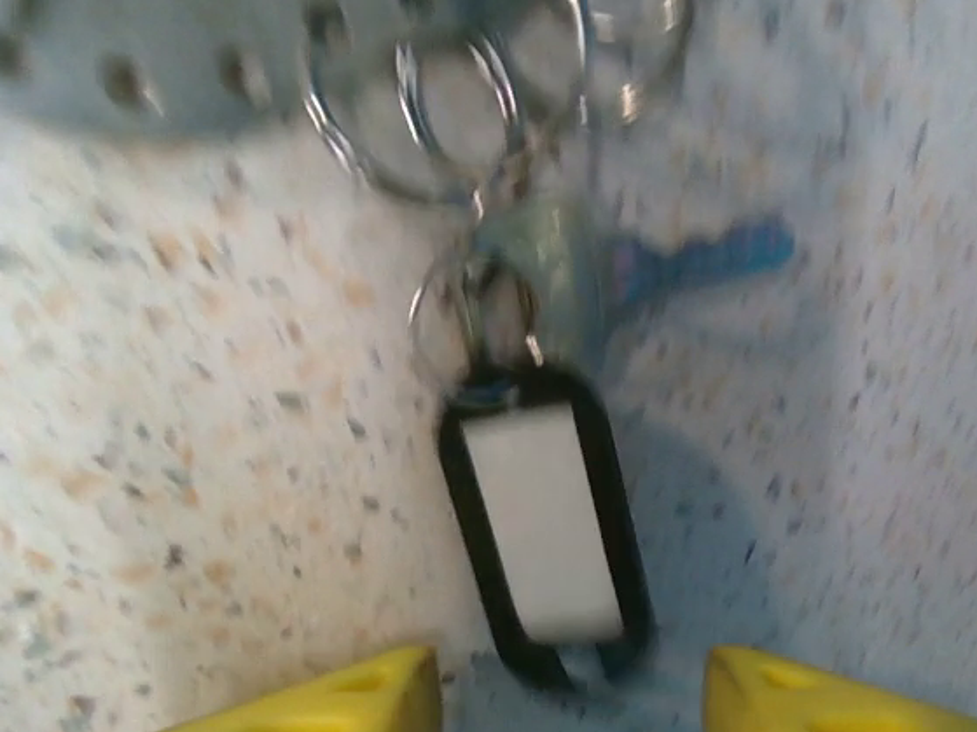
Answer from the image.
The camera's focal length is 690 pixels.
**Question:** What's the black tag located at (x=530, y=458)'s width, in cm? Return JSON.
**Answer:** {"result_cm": 2.1}

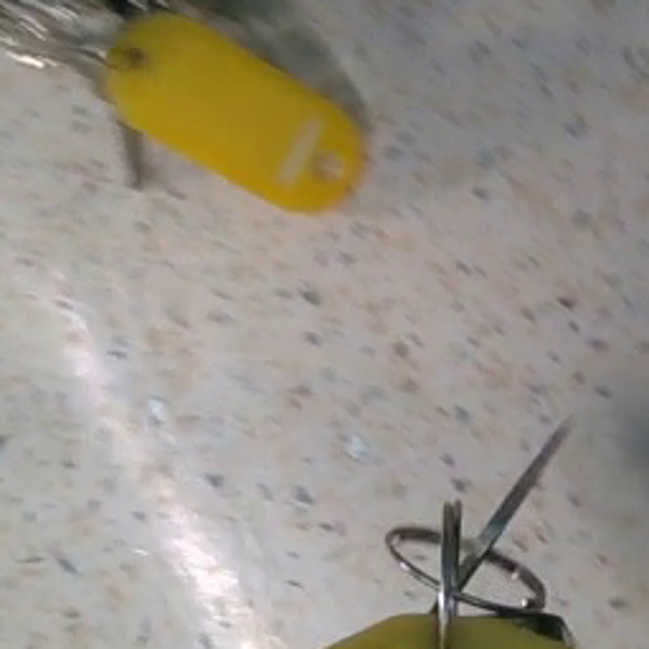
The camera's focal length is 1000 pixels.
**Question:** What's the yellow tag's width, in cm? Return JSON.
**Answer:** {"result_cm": 2.1}

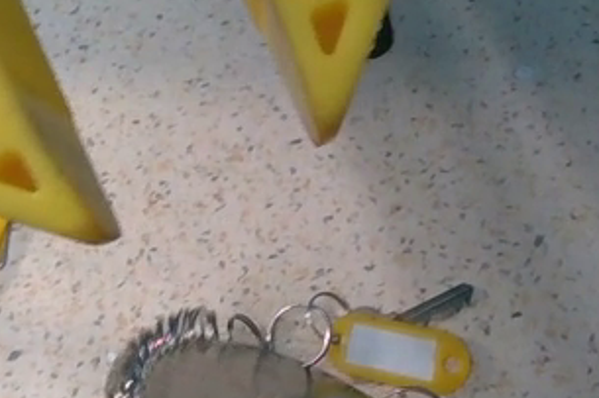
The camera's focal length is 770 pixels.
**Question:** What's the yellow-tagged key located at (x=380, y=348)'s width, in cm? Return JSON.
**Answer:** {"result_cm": 2.2}

